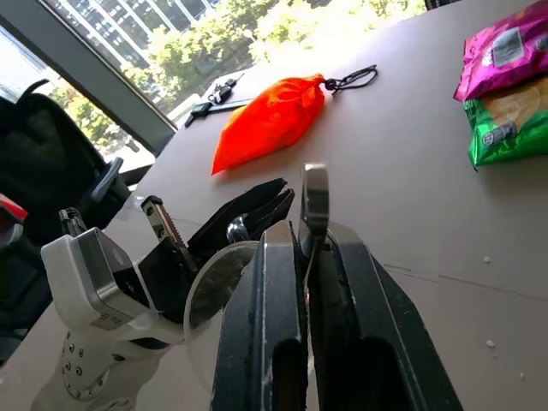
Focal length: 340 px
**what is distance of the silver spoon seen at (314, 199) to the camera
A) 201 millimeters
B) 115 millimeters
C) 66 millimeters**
C

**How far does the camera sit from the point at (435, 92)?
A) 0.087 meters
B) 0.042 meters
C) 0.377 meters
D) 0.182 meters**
C

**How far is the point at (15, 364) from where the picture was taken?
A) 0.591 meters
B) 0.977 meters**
A

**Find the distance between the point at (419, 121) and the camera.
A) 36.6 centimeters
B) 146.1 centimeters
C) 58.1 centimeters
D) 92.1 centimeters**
A

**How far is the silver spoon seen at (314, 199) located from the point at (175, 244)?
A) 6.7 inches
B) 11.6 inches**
A

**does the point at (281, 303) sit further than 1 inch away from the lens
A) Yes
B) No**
A

